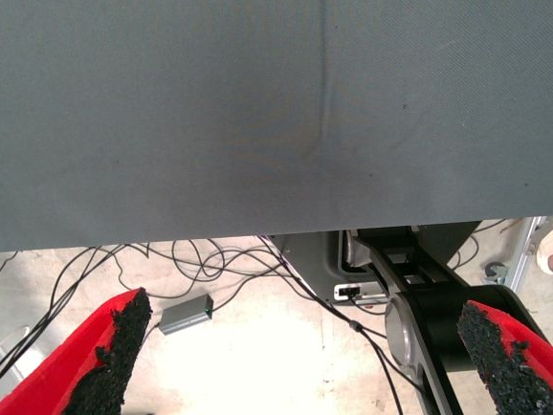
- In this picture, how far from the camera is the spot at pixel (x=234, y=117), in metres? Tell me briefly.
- The spot at pixel (x=234, y=117) sits 0.216 metres from the camera.
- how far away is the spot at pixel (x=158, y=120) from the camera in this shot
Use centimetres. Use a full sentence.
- The spot at pixel (x=158, y=120) is at a depth of 21.5 centimetres.
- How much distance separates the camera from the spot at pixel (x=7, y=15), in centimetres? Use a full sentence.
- Along the camera's viewing axis, the spot at pixel (x=7, y=15) is 18.5 centimetres out.
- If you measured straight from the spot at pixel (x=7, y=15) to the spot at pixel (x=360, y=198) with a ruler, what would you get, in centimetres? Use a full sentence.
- The distance of the spot at pixel (x=7, y=15) from the spot at pixel (x=360, y=198) is about 21.8 centimetres.
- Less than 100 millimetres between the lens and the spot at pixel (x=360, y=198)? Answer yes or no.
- No.
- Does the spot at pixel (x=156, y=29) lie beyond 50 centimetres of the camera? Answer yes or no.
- No.
